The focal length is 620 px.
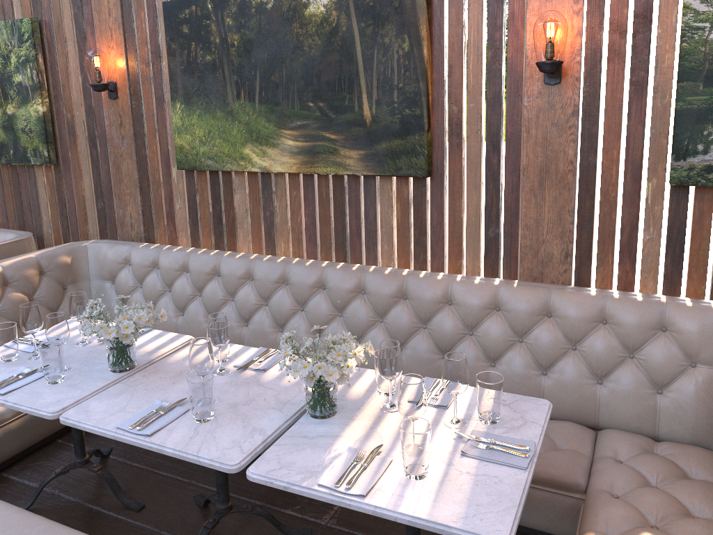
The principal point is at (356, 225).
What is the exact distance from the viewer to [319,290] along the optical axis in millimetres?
3392

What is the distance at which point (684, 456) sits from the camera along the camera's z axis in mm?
2471

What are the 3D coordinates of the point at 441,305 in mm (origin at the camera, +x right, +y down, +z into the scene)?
(422, 397, 3075)

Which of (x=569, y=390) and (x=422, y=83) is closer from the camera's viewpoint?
(x=569, y=390)

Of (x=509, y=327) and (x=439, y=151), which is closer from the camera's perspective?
(x=509, y=327)

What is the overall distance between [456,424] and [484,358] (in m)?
0.94

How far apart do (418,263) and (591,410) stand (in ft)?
3.63

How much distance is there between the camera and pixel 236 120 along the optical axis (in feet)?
11.7

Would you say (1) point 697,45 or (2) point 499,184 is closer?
(1) point 697,45

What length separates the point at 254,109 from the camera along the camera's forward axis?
3497mm

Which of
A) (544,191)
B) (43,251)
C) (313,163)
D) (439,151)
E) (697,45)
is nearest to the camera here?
(697,45)

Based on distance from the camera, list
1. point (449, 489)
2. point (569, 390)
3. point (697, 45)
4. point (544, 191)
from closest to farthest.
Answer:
1. point (449, 489)
2. point (697, 45)
3. point (569, 390)
4. point (544, 191)

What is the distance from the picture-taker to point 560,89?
9.29 ft

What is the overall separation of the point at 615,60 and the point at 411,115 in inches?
37.8

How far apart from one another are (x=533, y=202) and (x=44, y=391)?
2.28 metres

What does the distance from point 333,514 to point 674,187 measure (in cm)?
206

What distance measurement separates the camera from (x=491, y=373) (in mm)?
2105

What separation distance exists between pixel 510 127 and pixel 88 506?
8.58ft

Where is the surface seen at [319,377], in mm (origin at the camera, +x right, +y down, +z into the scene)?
(-128, 532, 2159)

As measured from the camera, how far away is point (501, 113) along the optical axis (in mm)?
2979

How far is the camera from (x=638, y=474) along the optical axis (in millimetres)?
2369

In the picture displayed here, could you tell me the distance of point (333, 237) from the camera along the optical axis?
140 inches

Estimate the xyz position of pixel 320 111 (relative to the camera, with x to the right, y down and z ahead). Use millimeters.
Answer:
(-193, -614, 3315)
